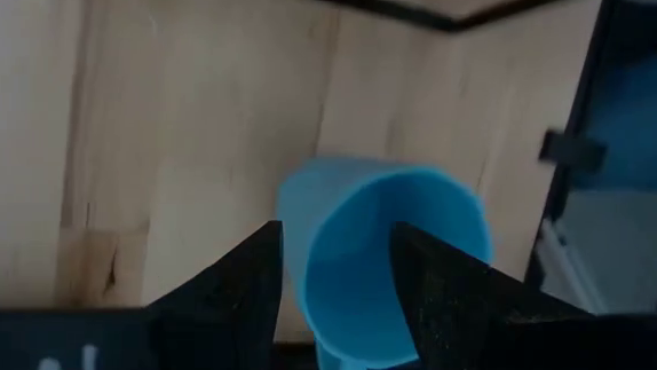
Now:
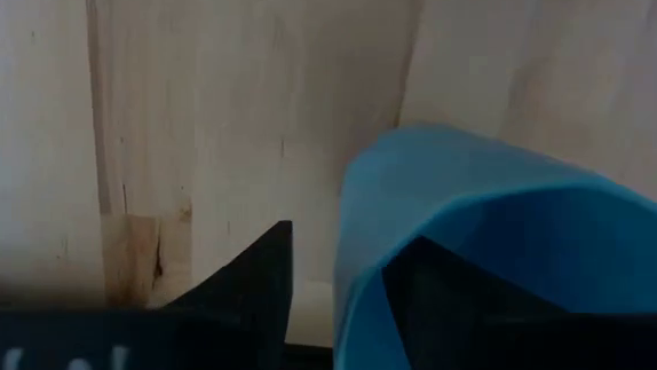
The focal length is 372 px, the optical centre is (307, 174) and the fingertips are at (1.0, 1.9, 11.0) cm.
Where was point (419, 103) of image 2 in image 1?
[328, 141]
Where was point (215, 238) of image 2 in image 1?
[170, 248]
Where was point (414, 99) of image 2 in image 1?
[325, 139]
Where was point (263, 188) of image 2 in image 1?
[212, 207]
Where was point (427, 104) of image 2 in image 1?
[334, 142]
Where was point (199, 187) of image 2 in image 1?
[159, 205]
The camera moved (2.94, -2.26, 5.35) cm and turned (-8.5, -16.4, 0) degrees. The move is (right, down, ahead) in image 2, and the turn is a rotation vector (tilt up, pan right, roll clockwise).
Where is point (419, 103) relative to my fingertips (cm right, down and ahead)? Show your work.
Same point in image 1: (328, 141)
Lens distortion: small
With the camera's turn undone = (328, 141) rotated by (8.5, 16.4, 0) degrees = (442, 80)
Disparity in x = 442 - 419 = 23 px
Pixels from centre = 442 - 307 = 135 px
Depth = (focal length * move right - pixels from centre * move ahead) / disparity = (372 * 2.94 - 135 * 5.35) / 23 = (1093.68 - 722.25) / 23 = 371.43 / 23 = 16.1 cm
Right of the camera = (x - centre x) * depth / focal length = (419 - 307) * 16.1 / 372 = 4.8 cm
Down from the camera = (y - centre y) * depth / focal length = (103 - 174) * 16.1 / 372 = -3.1 cm
From the fingertips = (right, down, depth) - fingertips = (4.8, -3.1, 16.1) - (1.0, 1.9, 11.0) = (3.8, -5.0, 5.1) cm
If I closed now, would that point be between the fingertips? no
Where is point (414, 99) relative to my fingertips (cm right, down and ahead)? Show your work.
Same point in image 1: (325, 139)
Lens distortion: small
With the camera's turn undone = (325, 139) rotated by (8.5, 16.4, 0) degrees = (439, 78)
Disparity in x = 439 - 414 = 25 px
Pixels from centre = 439 - 307 = 132 px
Depth = (focal length * move right - pixels from centre * move ahead) / disparity = (372 * 2.94 - 132 * 5.35) / 25 = (1093.68 - 706.2) / 25 = 387.48 / 25 = 15.5 cm
Right of the camera = (x - centre x) * depth / focal length = (414 - 307) * 15.5 / 372 = 4.5 cm
Down from the camera = (y - centre y) * depth / focal length = (99 - 174) * 15.5 / 372 = -3.1 cm
From the fingertips = (right, down, depth) - fingertips = (4.5, -3.1, 15.5) - (1.0, 1.9, 11.0) = (3.5, -5.0, 4.5) cm
If I closed now, would that point be between the fingertips? no
